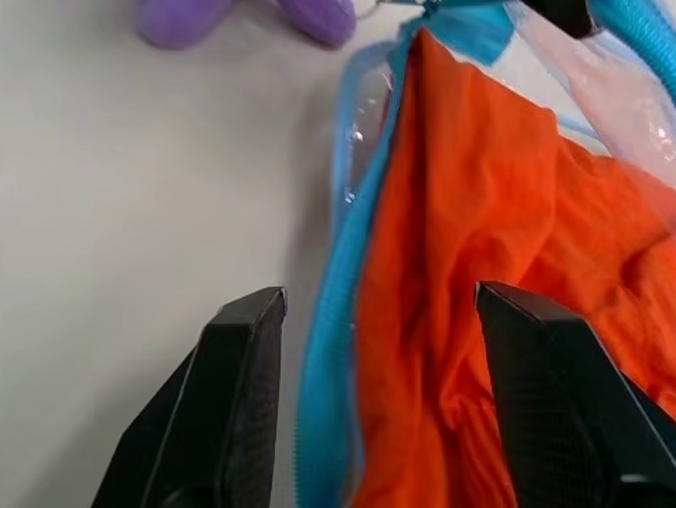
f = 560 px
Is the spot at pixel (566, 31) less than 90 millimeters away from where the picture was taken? no
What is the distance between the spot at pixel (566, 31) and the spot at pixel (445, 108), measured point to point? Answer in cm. 3.9 centimeters
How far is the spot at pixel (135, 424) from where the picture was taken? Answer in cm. 6.6 centimeters
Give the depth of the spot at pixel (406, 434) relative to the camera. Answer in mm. 114 millimeters
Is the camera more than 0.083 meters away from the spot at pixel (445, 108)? yes
